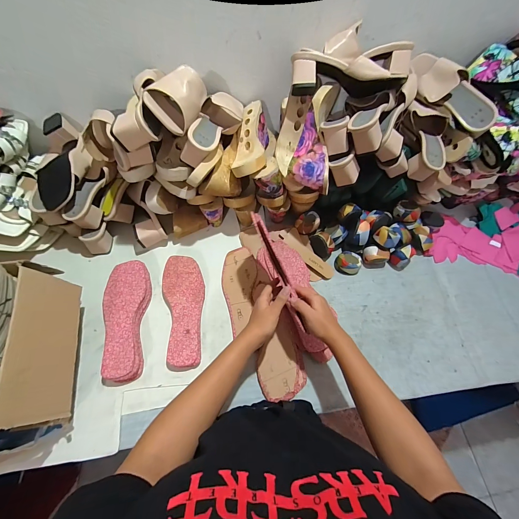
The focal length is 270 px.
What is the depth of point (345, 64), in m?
0.504
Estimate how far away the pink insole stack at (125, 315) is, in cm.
56.3
